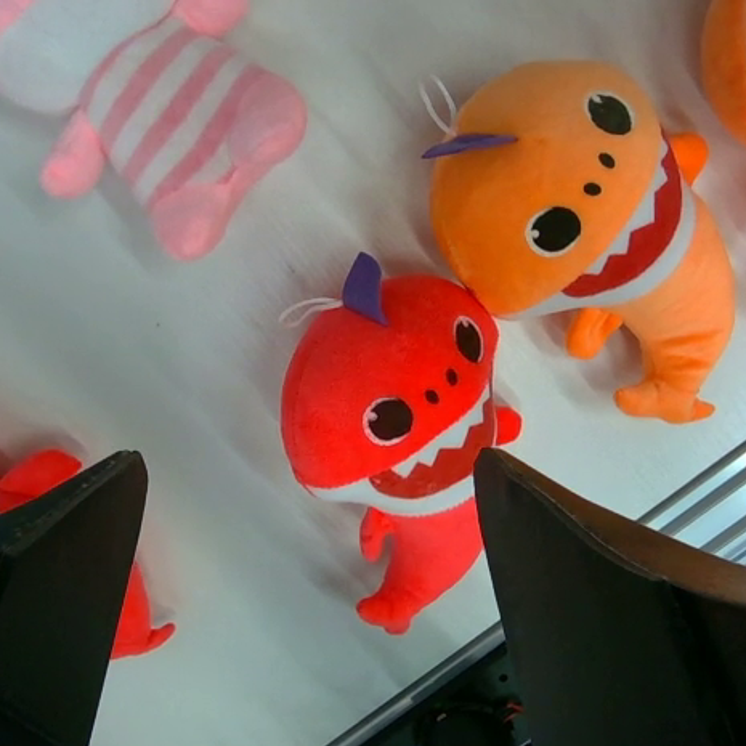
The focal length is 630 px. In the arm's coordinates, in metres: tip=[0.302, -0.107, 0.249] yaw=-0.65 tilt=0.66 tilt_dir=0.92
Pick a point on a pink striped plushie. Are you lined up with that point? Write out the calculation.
Pink striped plushie: pixel (164, 103)
Spot straight below the gripper: (310, 359)
Gap right in the image ≈ -0.067 m
Gap up in the image ≈ 0.118 m
Image right, in the arm's axes = (cos(yaw), sin(yaw)) = (cos(-0.65), sin(-0.65)) = (0.796, -0.605)
Image up, in the arm's axes = (-sin(yaw), cos(yaw)) = (0.605, 0.796)
Move = gap right · image right + gap up · image up = -0.067 · (0.796, -0.605) + 0.118 · (0.605, 0.796) = (0.018, 0.134) m
New position = tip + move = (0.302, -0.107) + (0.018, 0.134) = (0.320, 0.027) m
Length of the move = √(0.018² + 0.134²) = 0.135 m
Lined up (within 0.02 m)? 0.135 ≥ 0.02, so no
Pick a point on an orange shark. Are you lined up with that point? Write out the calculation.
Orange shark: pixel (568, 209)
Spot straight below the gripper: (310, 359)
Gap right in the image ≈ 0.113 m
Gap up in the image ≈ 0.068 m
Image right, in the arm's axes = (cos(yaw), sin(yaw)) = (cos(-0.65), sin(-0.65)) = (0.796, -0.605)
Image up, in the arm's axes = (-sin(yaw), cos(yaw)) = (0.605, 0.796)
Move = gap right · image right + gap up · image up = 0.113 · (0.796, -0.605) + 0.068 · (0.605, 0.796) = (0.131, -0.014) m
New position = tip + move = (0.302, -0.107) + (0.131, -0.014) = (0.433, -0.121) m
Length of the move = √(0.131² + (-0.014)²) = 0.132 m
Lined up (within 0.02 m)? 0.132 ≥ 0.02, so no
